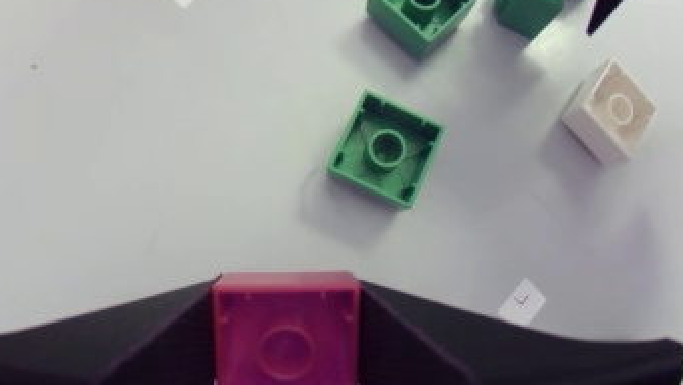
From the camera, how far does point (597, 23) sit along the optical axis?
14.9 centimetres

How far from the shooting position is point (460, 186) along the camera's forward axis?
7.00 inches

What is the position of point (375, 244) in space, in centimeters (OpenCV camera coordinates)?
(1.3, 2.0, 17.4)

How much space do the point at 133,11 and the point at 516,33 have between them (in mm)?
174

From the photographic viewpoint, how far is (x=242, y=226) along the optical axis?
0.567 ft

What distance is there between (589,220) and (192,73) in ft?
0.595

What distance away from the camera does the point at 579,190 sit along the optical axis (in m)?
0.180

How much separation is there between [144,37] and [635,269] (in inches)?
9.68

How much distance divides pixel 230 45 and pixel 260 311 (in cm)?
12.7

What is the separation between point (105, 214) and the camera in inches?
6.72

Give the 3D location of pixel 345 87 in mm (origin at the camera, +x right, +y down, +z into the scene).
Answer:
(2, -42, 180)

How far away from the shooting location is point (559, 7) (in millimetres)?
155

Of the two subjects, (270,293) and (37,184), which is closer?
(270,293)

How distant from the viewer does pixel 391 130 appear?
156mm

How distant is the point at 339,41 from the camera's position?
182 millimetres

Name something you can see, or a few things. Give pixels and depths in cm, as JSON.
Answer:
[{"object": "magenta square duplo brick", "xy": [285, 347], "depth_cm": 9.3}]
